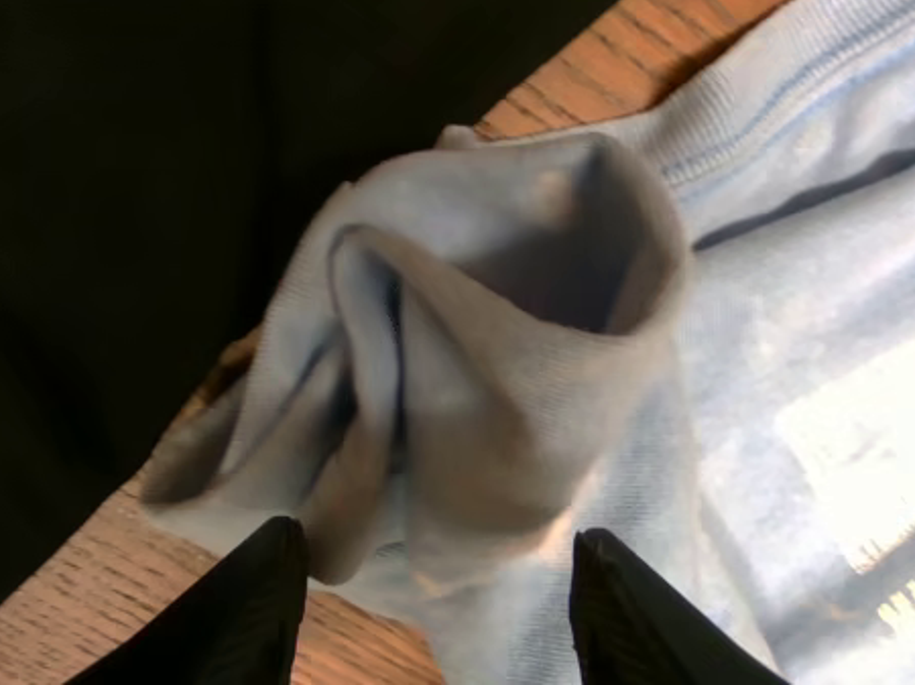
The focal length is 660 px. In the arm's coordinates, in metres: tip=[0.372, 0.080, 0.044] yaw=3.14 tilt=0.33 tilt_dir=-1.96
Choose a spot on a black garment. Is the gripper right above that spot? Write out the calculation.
Black garment: at (86, 118)
Going straight down, the gripper lands at: (413, 451)
Gap right in the image ~ -0.059 m
Gap up in the image ~ 0.065 m
Image right, in the arm's axes = (cos(yaw), sin(yaw)) = (cos(3.14), sin(3.14)) = (-1.000, 0.002)
Image up, in the arm's axes = (-sin(yaw), cos(yaw)) = (-0.002, -1.000)
Move = gap right * image right + gap up * image up = -0.059 * (-1.000, 0.002) + 0.065 * (-0.002, -1.000) = (0.059, -0.065) m
Goal = tip + move = (0.372, 0.080) + (0.059, -0.065) = (0.431, 0.015) m
Length of the move = sqrt(0.059**2 + (-0.065)**2) = 0.088 m
Lined up (within 0.02 m)? 0.088 >= 0.02, so no
